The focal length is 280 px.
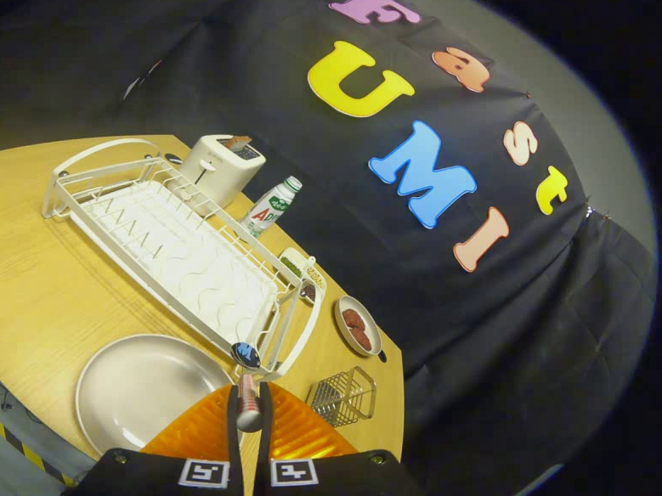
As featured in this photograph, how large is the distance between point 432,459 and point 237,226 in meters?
1.118

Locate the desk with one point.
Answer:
(2,250)

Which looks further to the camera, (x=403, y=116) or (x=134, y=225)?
(x=403, y=116)

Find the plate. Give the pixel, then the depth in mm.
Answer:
(146,391), 195 mm

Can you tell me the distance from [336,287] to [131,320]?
0.620 m

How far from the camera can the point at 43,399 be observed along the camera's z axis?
0.101 m

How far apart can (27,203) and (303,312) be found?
563 mm

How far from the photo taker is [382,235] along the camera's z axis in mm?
993

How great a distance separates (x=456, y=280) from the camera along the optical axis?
3.460ft

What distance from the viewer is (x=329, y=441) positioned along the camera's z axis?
80 millimetres

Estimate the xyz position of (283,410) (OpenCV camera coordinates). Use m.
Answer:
(-0.016, 0.081, 0.101)

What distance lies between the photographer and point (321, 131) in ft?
2.805

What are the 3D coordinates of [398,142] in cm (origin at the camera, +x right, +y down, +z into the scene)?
(25.2, -41.5, 88.4)

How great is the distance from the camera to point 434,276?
1.046 metres

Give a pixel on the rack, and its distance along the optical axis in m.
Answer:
(180, 250), 0.384 m

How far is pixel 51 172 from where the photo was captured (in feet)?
0.879

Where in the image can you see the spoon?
[247,386]

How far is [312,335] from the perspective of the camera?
0.536 m

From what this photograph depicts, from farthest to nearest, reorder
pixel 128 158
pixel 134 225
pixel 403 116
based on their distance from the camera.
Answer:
pixel 403 116, pixel 128 158, pixel 134 225

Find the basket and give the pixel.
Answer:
(343,397)

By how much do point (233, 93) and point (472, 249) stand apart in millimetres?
1077

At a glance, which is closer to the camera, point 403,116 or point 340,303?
point 340,303
